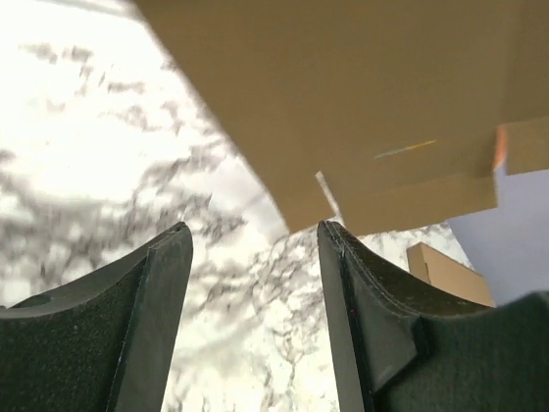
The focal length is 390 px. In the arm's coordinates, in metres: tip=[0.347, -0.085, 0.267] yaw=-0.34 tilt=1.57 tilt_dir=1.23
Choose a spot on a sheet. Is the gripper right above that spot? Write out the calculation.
Sheet: pixel (348, 59)
Going straight down, the gripper lands at: (81, 369)
Gap right in the image ~ 0.066 m
Gap up in the image ~ 0.160 m
Image right, in the arm's axes = (cos(yaw), sin(yaw)) = (cos(-0.34), sin(-0.34)) = (0.943, -0.333)
Image up, in the arm's axes = (-sin(yaw), cos(yaw)) = (0.333, 0.943)
Move = gap right * image right + gap up * image up = 0.066 * (0.943, -0.333) + 0.160 * (0.333, 0.943) = (0.116, 0.129) m
Goal = tip + move = (0.347, -0.085) + (0.116, 0.129) = (0.463, 0.044) m
Distance to move = sqrt(0.116**2 + 0.129**2) = 0.173 m
Lined up (within 0.02 m)? 0.173 >= 0.02, so no
